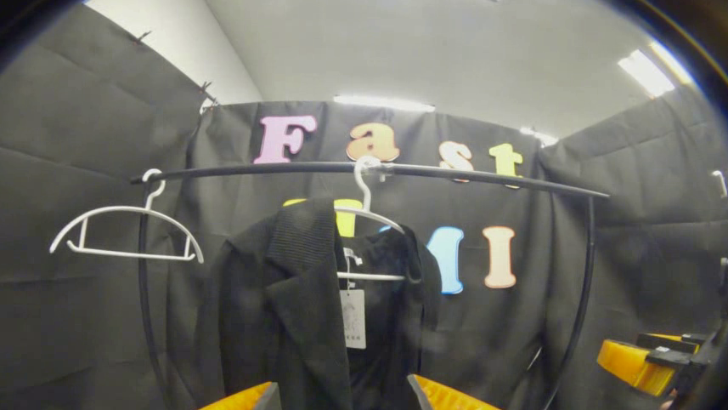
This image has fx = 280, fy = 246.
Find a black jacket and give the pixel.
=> <306, 337>
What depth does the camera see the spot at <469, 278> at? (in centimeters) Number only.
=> 89.0
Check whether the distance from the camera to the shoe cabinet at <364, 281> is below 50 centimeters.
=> No shoe cabinet in view
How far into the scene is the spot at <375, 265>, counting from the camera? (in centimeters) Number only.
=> 41.3
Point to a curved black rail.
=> <476, 177>
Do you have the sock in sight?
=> No
